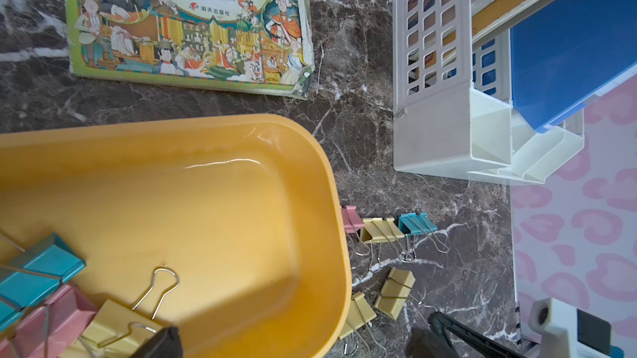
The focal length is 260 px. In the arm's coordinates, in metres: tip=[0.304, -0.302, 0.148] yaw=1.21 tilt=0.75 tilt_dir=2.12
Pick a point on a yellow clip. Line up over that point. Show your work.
Yellow clip: at (112, 323)
Going straight down, the gripper lands at: (213, 279)
Offset right in the picture ≈ -0.064 m
Offset up in the picture ≈ -0.017 m
Picture right, in the arm's axes = (cos(yaw), sin(yaw)) = (cos(1.21), sin(1.21)) = (0.353, 0.936)
Picture up, in the arm's axes = (-sin(yaw), cos(yaw)) = (-0.936, 0.353)
Move = offset right × picture right + offset up × picture up = -0.064 × (0.353, 0.936) + (-0.017) × (-0.936, 0.353) = (-0.007, -0.066) m
Goal = tip + move = (0.304, -0.302) + (-0.007, -0.066) = (0.297, -0.368) m
Distance to move = √((-0.007)² + (-0.066)²) = 0.066 m
Lined up before moving (within 0.02 m)? 0.066 ≥ 0.02, so no
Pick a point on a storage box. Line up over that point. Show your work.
Storage box: at (214, 214)
Going straight down, the gripper lands at: (213, 279)
Offset right in the picture ≈ 0.000 m
Offset up in the picture ≈ 0.049 m
Picture right, in the arm's axes = (cos(yaw), sin(yaw)) = (cos(1.21), sin(1.21)) = (0.353, 0.936)
Picture up, in the arm's axes = (-sin(yaw), cos(yaw)) = (-0.936, 0.353)
Move = offset right × picture right + offset up × picture up = 0.000 × (0.353, 0.936) + 0.049 × (-0.936, 0.353) = (-0.046, 0.017) m
Goal = tip + move = (0.304, -0.302) + (-0.046, 0.017) = (0.258, -0.285) m
Distance to move = √((-0.046)² + 0.017²) = 0.049 m
Lined up before moving (within 0.02 m)? 0.049 ≥ 0.02, so no
